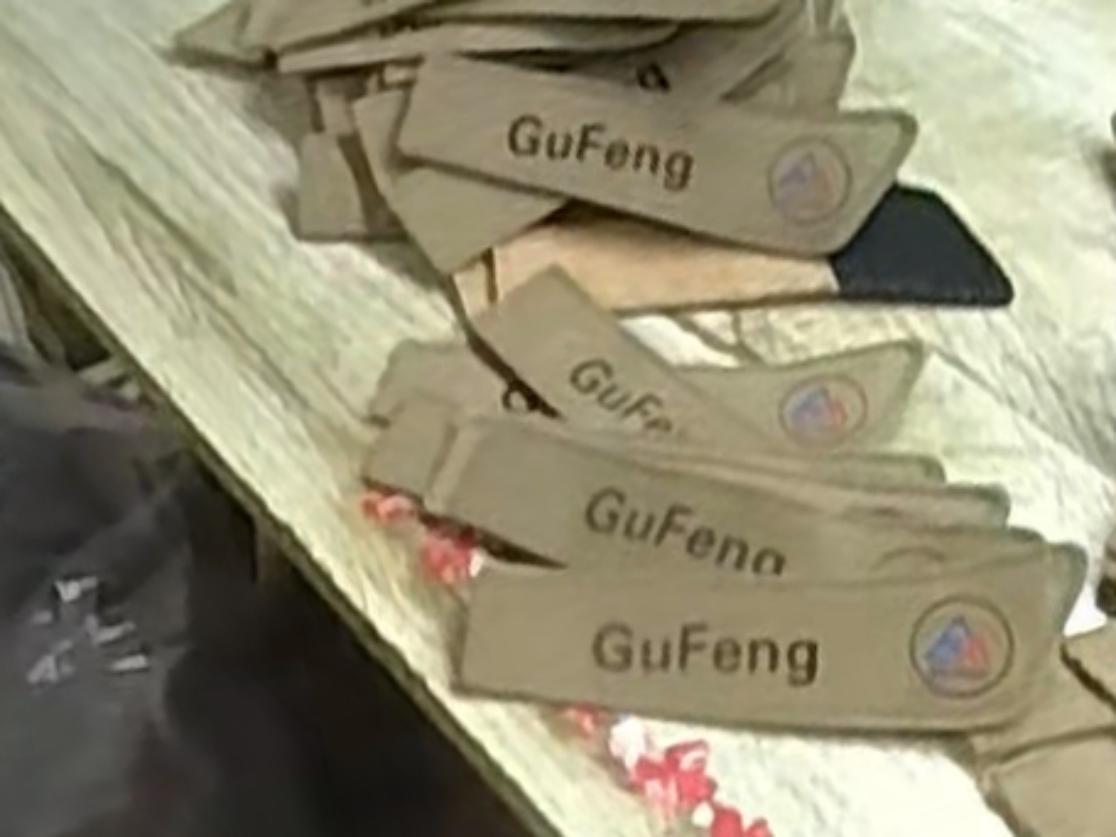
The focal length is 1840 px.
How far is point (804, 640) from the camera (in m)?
0.46
